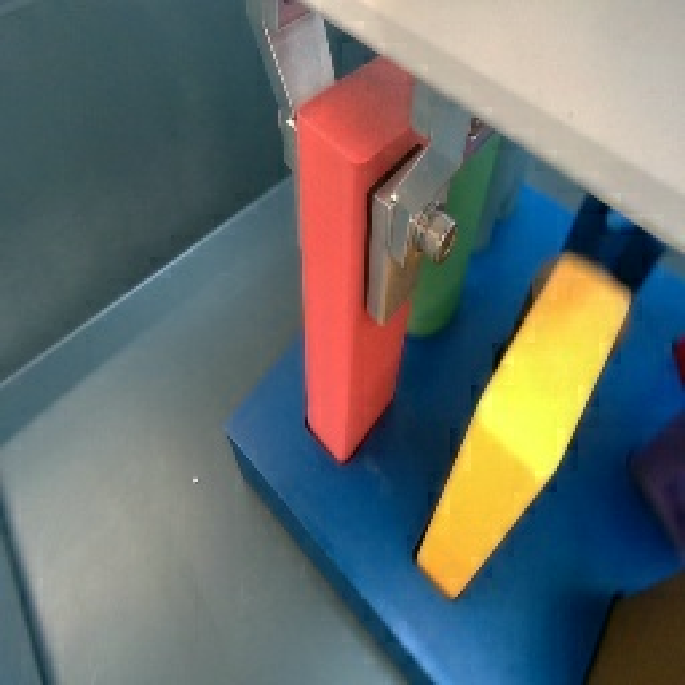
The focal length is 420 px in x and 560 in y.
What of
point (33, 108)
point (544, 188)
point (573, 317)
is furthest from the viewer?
point (544, 188)

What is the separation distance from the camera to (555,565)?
18.2 cm

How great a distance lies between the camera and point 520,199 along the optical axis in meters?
0.283

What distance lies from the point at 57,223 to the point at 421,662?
0.287 meters

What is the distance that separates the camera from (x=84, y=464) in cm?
25.6

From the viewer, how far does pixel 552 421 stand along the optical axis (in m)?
0.100

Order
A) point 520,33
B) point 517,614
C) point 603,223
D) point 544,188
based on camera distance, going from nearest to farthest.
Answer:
point 520,33
point 517,614
point 603,223
point 544,188

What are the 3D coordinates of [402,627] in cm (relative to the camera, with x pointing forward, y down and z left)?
(17.1, 8.8, -2.8)

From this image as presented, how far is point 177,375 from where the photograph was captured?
0.284 m

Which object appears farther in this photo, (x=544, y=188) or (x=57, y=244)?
(x=544, y=188)

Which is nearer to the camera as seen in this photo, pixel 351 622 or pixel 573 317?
pixel 573 317

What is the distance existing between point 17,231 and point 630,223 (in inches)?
13.73

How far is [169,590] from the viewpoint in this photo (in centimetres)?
22.4

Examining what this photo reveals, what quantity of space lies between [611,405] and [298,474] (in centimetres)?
16.4

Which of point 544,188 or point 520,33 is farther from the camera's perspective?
point 544,188

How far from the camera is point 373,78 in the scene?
0.410 feet

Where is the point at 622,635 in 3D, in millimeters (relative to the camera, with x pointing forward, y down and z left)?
(159, 85, -111)

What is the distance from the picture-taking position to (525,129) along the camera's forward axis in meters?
0.070

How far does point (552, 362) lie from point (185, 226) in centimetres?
29.1

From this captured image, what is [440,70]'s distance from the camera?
0.076 metres

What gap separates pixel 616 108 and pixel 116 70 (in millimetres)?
289

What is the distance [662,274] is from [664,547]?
5.22 inches

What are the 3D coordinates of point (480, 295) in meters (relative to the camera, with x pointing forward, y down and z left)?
(0.248, -0.021, -0.086)
